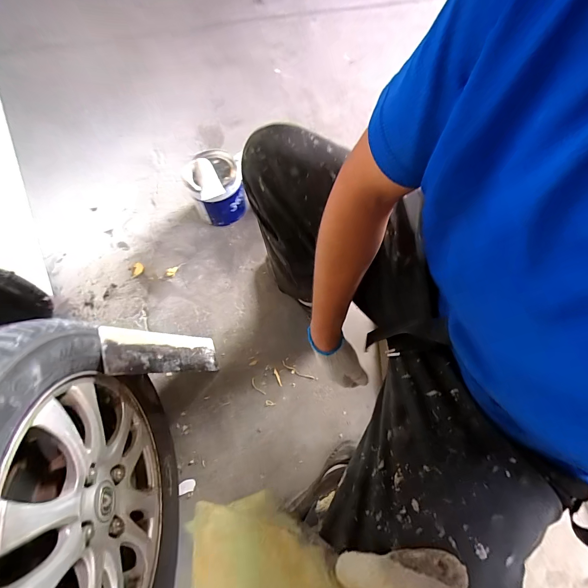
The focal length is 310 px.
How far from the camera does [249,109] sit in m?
1.19

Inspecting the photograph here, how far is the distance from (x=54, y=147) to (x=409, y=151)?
1311 mm

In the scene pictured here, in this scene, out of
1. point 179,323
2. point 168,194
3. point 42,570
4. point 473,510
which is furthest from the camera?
point 168,194

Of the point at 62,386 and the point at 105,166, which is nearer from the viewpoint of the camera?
the point at 62,386

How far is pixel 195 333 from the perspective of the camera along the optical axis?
830mm

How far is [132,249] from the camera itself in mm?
942

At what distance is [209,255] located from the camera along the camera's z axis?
3.020ft

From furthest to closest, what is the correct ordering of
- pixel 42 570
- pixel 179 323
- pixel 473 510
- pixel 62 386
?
pixel 179 323, pixel 62 386, pixel 42 570, pixel 473 510

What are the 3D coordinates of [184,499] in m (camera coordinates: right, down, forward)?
(-0.243, 0.456, 0.689)

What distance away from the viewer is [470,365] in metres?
0.31

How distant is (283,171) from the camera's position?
1.389 ft

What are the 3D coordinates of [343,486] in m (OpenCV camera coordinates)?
(0.052, 0.204, 0.330)

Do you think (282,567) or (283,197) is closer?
(282,567)

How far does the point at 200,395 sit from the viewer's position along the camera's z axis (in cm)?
77.1

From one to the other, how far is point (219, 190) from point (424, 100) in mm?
660

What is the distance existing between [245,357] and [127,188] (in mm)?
734

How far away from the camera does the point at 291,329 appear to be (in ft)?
2.76

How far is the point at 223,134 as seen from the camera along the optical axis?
1147 millimetres

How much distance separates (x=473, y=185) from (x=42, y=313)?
767mm

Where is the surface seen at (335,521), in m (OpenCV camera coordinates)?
(0.039, 0.214, 0.293)

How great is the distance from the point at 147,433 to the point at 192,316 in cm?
30.7

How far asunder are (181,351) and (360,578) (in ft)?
1.90

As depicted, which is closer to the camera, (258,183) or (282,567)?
(282,567)
